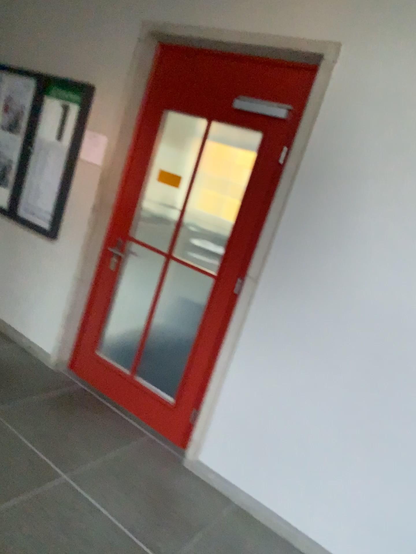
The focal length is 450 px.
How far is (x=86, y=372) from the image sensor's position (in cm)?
326

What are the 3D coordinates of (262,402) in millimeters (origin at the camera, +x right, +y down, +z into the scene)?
(301, 723, 2488)

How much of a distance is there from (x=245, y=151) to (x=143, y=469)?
1.90m

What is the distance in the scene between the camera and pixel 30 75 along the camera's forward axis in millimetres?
3543

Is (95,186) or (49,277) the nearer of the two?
(95,186)

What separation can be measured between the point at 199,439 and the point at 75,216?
1.76 meters

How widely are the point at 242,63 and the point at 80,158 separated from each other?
1.33m

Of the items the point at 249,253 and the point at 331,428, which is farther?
the point at 249,253

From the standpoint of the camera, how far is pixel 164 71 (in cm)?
295

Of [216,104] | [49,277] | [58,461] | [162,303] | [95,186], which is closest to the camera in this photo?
[58,461]

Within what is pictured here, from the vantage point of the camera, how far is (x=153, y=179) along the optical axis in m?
2.98

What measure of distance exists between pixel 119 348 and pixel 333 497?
1.70 m

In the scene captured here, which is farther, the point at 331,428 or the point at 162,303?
the point at 162,303

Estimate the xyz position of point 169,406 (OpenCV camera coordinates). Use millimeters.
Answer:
(-245, 869, 2898)

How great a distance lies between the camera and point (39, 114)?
348cm

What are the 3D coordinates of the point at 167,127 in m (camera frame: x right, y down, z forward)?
(-0.26, -0.92, 2.92)

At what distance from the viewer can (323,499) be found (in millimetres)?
2301

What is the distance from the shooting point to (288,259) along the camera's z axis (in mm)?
2420

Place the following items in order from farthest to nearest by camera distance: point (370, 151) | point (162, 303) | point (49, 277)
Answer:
point (49, 277)
point (162, 303)
point (370, 151)

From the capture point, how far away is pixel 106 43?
3129mm

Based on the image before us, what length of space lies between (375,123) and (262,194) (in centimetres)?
69

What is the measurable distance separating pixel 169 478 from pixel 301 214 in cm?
162

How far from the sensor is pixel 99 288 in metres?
3.20
